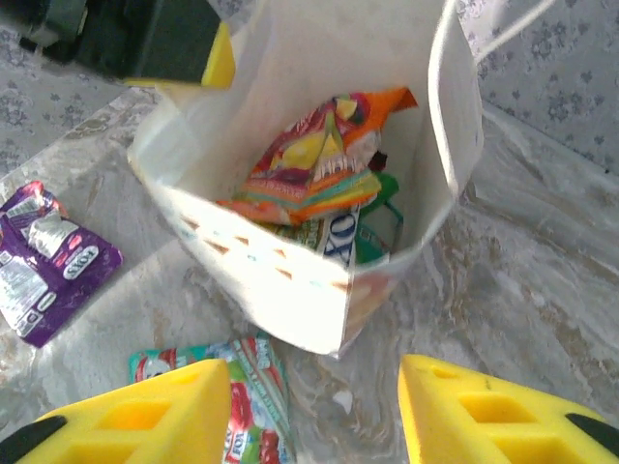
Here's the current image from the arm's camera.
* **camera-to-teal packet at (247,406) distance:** 35 centimeters.
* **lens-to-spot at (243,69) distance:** 26 centimeters.
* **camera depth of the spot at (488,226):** 45 centimeters.
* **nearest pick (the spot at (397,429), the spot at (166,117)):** The spot at (166,117).
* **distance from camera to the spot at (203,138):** 25 centimeters.
